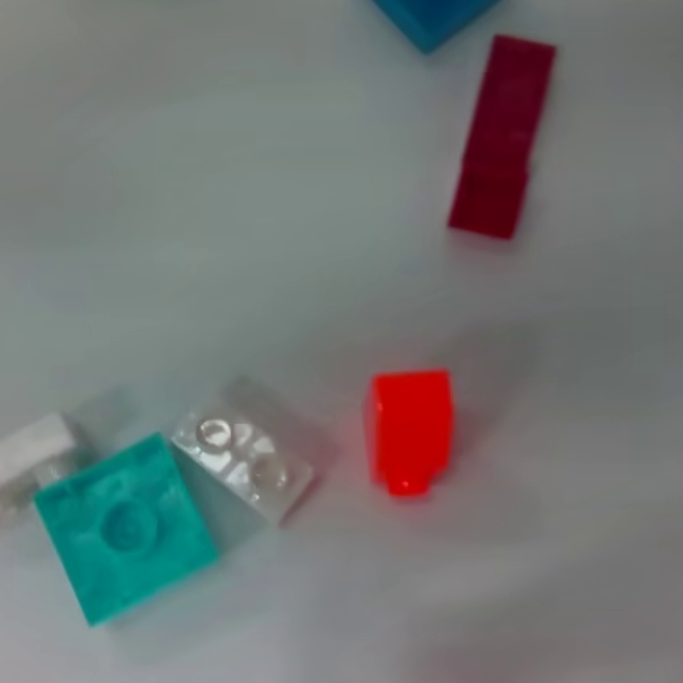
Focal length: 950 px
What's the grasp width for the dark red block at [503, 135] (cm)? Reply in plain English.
1.6 cm
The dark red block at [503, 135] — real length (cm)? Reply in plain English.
5.1 cm or so.
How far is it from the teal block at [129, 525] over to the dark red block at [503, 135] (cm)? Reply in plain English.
approx 12.9 cm
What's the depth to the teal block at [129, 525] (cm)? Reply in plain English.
Looks like 21.3 cm.
